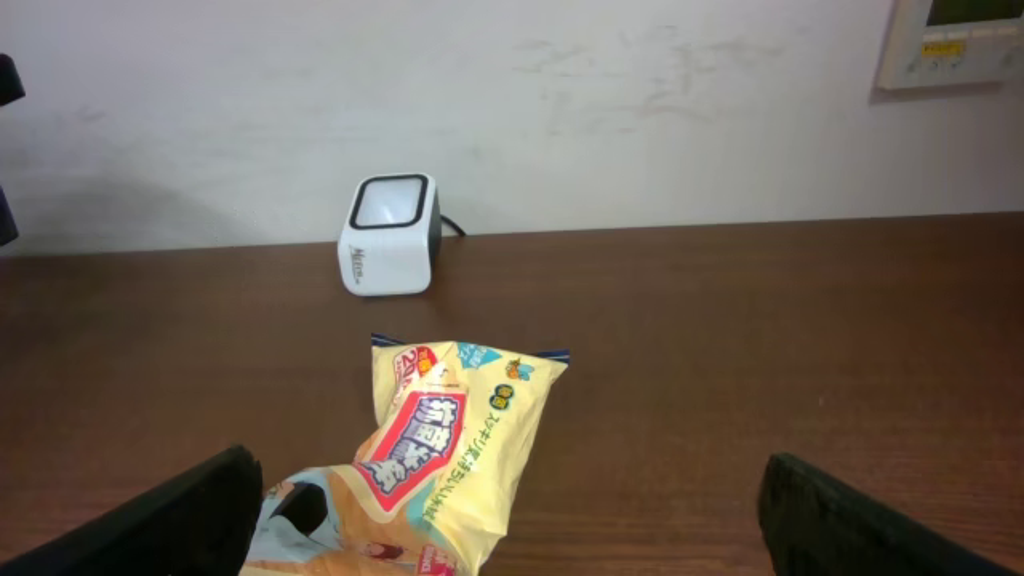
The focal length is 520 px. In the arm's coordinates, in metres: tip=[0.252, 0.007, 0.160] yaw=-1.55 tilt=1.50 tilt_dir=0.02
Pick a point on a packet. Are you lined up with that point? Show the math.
Packet: pixel (400, 512)
Spot straight below the gripper: below the image
Gap right in the image ~ -0.064 m
Gap up in the image ~ 0.101 m
Image right, in the arm's axes = (cos(yaw), sin(yaw)) = (cos(-1.55), sin(-1.55)) = (0.021, -1.000)
Image up, in the arm's axes = (-sin(yaw), cos(yaw)) = (1.000, 0.021)
Move = gap right * image right + gap up * image up = -0.064 * (0.021, -1.000) + 0.101 * (1.000, 0.021) = (0.100, 0.066) m
New position = tip + move = (0.252, 0.007) + (0.100, 0.066) = (0.352, 0.073) m
Length of the move = sqrt(0.100**2 + 0.066**2) = 0.120 m
Lined up (within 0.02 m)? 0.120 >= 0.02, so no
